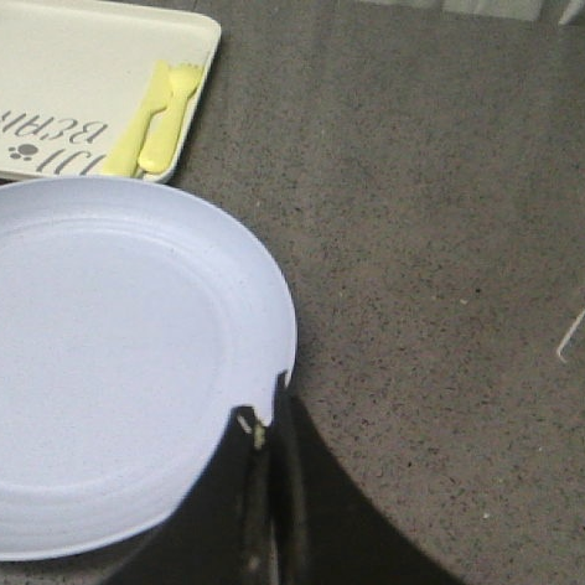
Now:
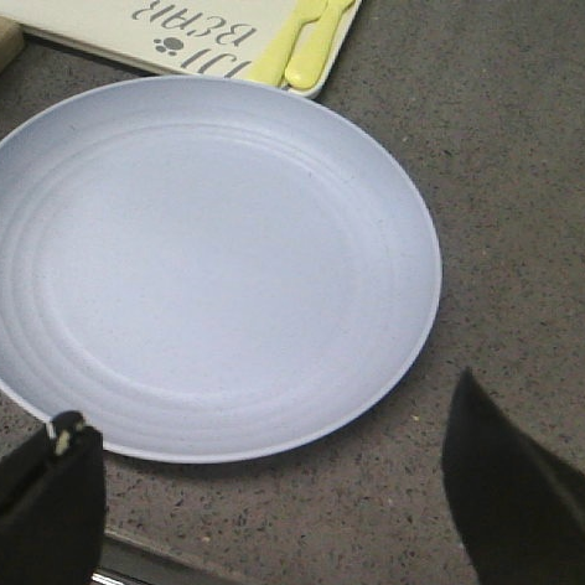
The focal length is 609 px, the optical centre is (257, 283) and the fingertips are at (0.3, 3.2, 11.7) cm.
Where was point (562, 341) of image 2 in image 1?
[419, 362]
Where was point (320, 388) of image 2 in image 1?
[200, 452]
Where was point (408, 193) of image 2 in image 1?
[259, 254]
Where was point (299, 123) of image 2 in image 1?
[154, 206]
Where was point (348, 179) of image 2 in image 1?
[207, 248]
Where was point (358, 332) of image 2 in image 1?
[232, 390]
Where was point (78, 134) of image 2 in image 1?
out of view
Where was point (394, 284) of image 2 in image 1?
[259, 339]
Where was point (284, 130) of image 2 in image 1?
[142, 214]
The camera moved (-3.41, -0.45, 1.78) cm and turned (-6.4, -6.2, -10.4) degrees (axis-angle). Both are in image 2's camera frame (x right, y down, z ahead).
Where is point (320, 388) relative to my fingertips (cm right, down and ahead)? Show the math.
In image 1: (200, 452)
Lens distortion: small
Without the rotation = (200, 452) rotated by (6.4, 6.2, 10.4) degrees = (244, 373)
Parallax in x = 244 − 320 = -76 px
Pixels from centre = 244 − 257 = -13 px
Depth = (focal length × move right − pixels from centre × move ahead) / parallax = (609 × (-3.41) − (-13) × 1.78) / (-76) = (-2076.69 − (-23.14)) / (-76) = -2053.55 / (-76) = 27.0 cm
Right of the camera = (x − centre x) × depth / focal length = (320 − 257) × 27.0 / 609 = 2.8 cm
Down from the camera = (y − centre y) × depth / focal length = (388 − 283) × 27.0 / 609 = 4.7 cm
Offset = (right, down, depth) − fingertips = (2.8, 4.7, 27.0) − (0.3, 3.2, 11.7) = (2.5, 1.5, 15.3) cm
If I closed now, would that point be between the fingertips? no
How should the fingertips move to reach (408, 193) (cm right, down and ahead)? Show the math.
In image 1: (259, 254)
Lens distortion: small
Without the rotation = (259, 254) rotated by (6.4, 6.2, 10.4) degrees = (337, 192)
Parallax in x = 337 − 408 = -71 px
Pixels from centre = 337 − 257 = 80 px
Depth = (focal length × move right − pixels from centre × move ahead) / parallax = (609 × (-3.41) − 80 × 1.78) / (-71) = (-2076.69 − 142.4) / (-71) = -2219.09 / (-71) = 31.3 cm
Right of the camera = (x − centre x) × depth / focal length = (408 − 257) × 31.3 / 609 = 7.8 cm
Down from the camera = (y − centre y) × depth / focal length = (193 − 283) × 31.3 / 609 = -4.6 cm
Offset = (right, down, depth) − fingertips = (7.8, -4.6, 31.3) − (0.3, 3.2, 11.7) = (7.5, -7.8, 19.6) cm
If I closed now, would that point be between the fingertips? no
